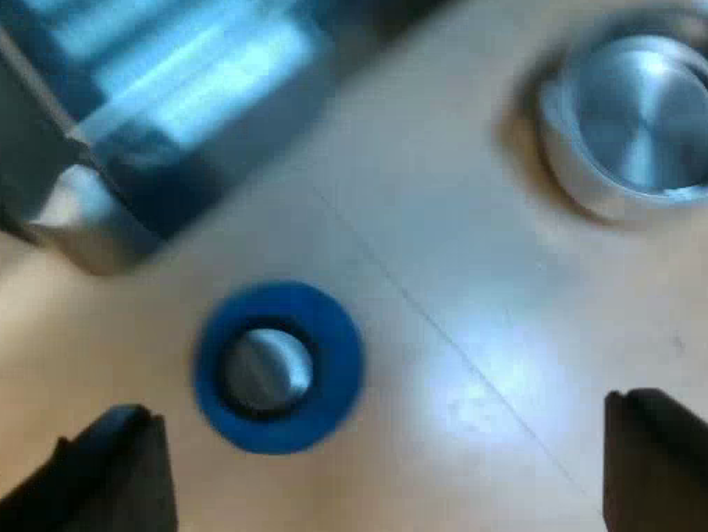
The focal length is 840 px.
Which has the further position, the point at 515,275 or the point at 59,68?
the point at 515,275

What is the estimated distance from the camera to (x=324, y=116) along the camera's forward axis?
0.271 meters

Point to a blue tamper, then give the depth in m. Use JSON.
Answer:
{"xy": [277, 368], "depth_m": 0.252}

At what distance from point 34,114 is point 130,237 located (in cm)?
3.9

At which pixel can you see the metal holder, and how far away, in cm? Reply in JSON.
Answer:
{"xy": [657, 107], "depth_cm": 25.1}

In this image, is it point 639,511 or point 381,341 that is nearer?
point 639,511

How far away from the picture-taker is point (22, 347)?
0.840 feet

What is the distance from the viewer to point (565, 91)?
238 millimetres

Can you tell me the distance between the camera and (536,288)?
26.5 centimetres

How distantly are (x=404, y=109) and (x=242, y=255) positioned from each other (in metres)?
0.070

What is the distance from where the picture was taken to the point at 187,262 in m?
0.262

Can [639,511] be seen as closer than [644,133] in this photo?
Yes

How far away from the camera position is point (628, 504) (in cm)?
11.1

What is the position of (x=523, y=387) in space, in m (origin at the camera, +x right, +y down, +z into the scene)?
(0.053, 0.038, 0.261)

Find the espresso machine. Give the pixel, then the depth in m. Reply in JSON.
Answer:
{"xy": [149, 73], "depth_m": 0.213}

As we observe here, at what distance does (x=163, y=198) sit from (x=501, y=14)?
13.0 cm

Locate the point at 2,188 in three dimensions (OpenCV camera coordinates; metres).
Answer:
(-0.087, -0.019, 0.211)

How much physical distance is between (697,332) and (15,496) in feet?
0.743

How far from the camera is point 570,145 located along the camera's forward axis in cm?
23.1

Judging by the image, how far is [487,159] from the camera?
0.271 m
